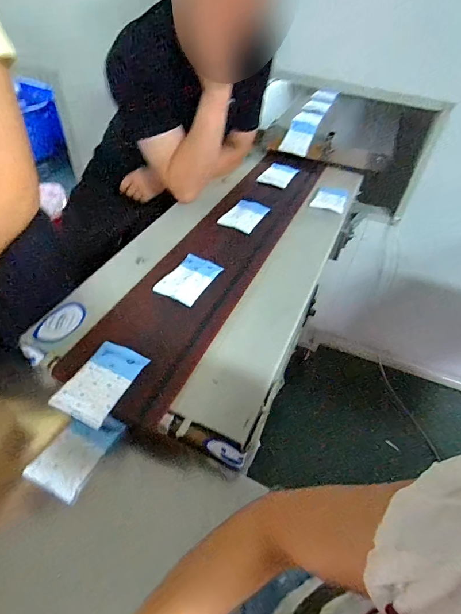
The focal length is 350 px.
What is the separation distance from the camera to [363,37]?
116.1 cm

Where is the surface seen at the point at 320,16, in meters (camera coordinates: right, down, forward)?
(0.318, -1.027, 1.292)

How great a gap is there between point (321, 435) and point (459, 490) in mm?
1496

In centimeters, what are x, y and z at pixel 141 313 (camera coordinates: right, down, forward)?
(-16.9, 1.4, 65.6)

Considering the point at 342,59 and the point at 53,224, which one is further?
the point at 342,59

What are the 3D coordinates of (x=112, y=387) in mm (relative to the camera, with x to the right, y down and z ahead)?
(-177, 123, 516)

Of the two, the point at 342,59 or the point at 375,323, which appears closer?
the point at 342,59

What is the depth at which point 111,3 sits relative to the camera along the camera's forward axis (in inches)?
54.37

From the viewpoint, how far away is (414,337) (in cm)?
158.5

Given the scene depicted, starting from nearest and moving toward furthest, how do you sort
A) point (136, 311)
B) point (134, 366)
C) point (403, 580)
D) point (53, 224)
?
1. point (403, 580)
2. point (134, 366)
3. point (136, 311)
4. point (53, 224)

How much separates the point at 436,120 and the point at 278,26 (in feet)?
1.72

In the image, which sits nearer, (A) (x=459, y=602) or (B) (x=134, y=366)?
(A) (x=459, y=602)

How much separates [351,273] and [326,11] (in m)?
0.93

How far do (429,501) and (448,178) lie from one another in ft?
3.50

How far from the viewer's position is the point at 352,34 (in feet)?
3.97

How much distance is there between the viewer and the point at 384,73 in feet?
3.70

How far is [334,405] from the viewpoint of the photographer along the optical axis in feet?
5.12

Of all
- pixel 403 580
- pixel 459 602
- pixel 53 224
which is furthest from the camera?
pixel 53 224

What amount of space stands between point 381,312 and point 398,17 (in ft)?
3.40

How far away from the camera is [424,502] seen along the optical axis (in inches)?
8.52

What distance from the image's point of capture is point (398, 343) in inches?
66.07

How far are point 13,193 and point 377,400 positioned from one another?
1.48m

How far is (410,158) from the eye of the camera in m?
1.12
